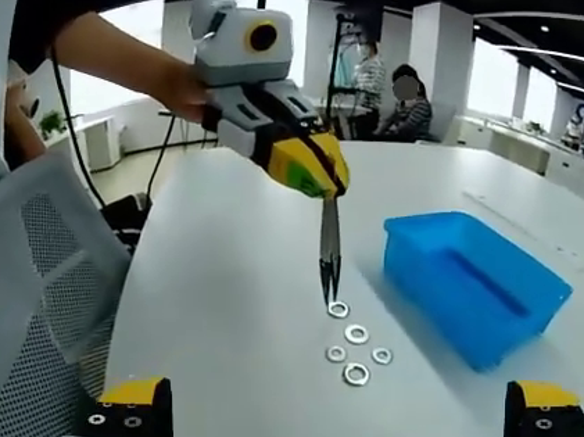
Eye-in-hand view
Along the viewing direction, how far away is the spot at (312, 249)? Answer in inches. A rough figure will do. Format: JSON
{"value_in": 13}

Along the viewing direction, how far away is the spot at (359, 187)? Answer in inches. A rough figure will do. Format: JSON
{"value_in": 20}

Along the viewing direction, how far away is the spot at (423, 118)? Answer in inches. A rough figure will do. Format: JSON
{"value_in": 79}

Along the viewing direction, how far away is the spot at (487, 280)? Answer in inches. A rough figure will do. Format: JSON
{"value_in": 10}

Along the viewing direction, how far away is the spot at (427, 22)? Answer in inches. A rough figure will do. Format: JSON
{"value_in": 131}

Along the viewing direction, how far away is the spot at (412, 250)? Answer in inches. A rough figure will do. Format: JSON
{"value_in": 9}

